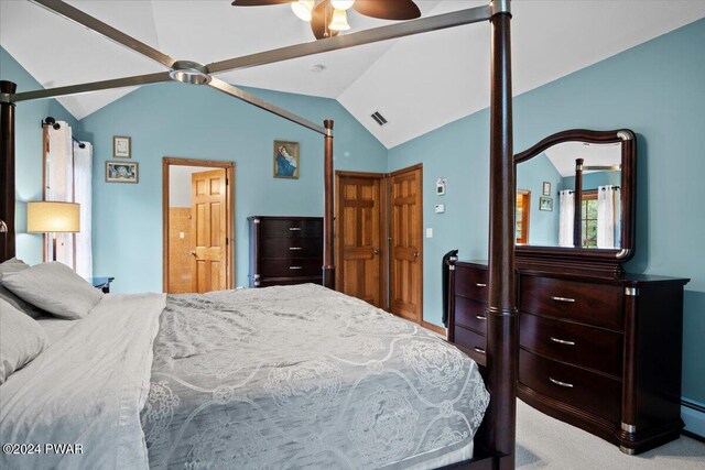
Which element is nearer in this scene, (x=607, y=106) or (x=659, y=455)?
(x=659, y=455)

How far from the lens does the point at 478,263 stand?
10.6ft

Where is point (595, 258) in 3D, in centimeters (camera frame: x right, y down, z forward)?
(167, 16, 265)

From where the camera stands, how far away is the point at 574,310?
2.41 metres

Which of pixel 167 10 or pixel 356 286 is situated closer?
pixel 167 10

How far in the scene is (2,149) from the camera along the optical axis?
226 centimetres

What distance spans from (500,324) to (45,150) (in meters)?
3.98

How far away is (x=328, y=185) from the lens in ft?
9.71

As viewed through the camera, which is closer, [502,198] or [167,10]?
[502,198]

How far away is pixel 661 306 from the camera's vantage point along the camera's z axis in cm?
220

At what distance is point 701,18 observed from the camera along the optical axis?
224 centimetres

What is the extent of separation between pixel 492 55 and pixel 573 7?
174 centimetres

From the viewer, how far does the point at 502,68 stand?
137cm

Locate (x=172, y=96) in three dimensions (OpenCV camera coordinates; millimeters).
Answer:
(-2188, -1686, 4672)

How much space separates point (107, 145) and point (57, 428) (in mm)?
4367

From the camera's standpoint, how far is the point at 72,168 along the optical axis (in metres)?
3.89

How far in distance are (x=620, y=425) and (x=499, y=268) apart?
5.18 feet

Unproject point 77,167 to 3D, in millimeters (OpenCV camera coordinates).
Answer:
(-2867, -701, 4012)

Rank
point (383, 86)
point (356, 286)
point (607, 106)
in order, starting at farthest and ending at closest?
point (356, 286) > point (383, 86) > point (607, 106)

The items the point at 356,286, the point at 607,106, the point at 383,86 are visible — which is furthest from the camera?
the point at 356,286

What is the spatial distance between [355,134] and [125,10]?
3235 mm

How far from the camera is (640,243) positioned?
8.37 feet

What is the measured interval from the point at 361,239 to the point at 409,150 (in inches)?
56.9
